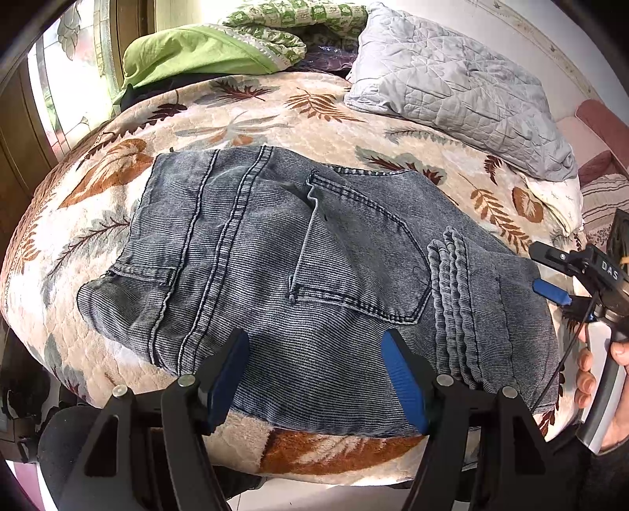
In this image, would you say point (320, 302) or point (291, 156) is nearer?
point (320, 302)

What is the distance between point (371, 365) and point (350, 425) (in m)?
0.037

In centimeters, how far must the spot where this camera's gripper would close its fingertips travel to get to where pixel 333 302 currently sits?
2.1

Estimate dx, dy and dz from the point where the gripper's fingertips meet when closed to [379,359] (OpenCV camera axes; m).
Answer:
(0.039, 0.018, 0.001)

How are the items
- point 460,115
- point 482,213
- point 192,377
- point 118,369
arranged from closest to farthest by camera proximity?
point 192,377 < point 118,369 < point 482,213 < point 460,115

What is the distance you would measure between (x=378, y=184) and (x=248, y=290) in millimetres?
173

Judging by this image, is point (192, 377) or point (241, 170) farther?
point (241, 170)

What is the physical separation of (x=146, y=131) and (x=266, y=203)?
0.315 metres

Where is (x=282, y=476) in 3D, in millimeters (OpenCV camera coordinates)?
(-22, 148, 125)

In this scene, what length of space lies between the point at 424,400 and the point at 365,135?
37.9cm

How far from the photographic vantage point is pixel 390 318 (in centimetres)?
15.4

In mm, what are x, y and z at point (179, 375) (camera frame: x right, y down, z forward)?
(-71, 55, 103)

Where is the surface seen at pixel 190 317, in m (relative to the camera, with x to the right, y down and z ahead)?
(-0.069, 0.026, 0.122)

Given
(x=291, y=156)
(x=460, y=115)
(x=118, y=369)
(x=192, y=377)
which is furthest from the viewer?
(x=460, y=115)

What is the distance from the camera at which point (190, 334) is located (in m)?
0.114

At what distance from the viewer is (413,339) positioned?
0.503 ft

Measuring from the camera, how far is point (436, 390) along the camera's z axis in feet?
0.224

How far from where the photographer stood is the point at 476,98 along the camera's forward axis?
0.318m

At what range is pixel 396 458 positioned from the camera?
0.435ft

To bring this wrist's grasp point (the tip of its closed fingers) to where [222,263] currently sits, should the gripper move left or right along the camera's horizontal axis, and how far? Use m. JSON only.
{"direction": "left", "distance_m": 0.055}

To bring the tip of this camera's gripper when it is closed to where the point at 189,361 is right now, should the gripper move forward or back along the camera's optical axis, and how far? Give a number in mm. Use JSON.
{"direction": "back", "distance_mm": 28}

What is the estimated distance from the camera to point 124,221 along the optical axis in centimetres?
18.3

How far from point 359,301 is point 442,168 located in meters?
0.316

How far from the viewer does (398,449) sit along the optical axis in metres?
0.134

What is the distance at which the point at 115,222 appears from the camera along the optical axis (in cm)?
18.0

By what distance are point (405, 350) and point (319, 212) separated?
10.2 centimetres

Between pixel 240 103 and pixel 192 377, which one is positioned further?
pixel 240 103
